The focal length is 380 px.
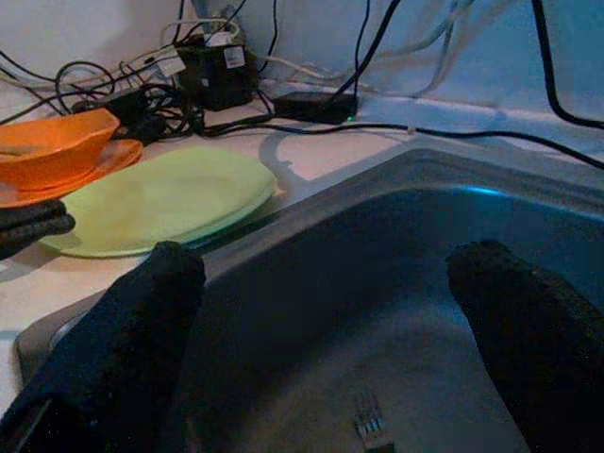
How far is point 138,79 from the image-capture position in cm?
79.7

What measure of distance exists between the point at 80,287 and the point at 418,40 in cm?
44.6

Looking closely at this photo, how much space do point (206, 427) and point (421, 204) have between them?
0.936ft

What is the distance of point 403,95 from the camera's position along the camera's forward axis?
517 millimetres

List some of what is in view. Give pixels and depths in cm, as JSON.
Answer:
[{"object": "fork", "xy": [370, 419], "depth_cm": 35.8}]

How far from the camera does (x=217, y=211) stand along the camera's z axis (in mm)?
361

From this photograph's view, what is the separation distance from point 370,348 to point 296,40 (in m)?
0.50

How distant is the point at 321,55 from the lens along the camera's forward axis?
598 mm

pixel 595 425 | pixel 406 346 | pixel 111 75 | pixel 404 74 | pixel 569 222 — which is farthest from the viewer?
pixel 111 75

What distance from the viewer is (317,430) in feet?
1.17

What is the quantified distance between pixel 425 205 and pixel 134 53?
0.72 m

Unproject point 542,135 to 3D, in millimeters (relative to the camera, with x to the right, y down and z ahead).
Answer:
(251, -91, 393)

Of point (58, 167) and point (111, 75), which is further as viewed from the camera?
point (111, 75)

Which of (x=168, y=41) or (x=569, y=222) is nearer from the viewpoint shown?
(x=569, y=222)

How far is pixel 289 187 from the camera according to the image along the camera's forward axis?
16.10 inches

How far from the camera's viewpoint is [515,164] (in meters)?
0.39

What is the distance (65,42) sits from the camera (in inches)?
28.16

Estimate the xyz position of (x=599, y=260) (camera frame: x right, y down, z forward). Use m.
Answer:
(0.242, 0.032, 0.305)
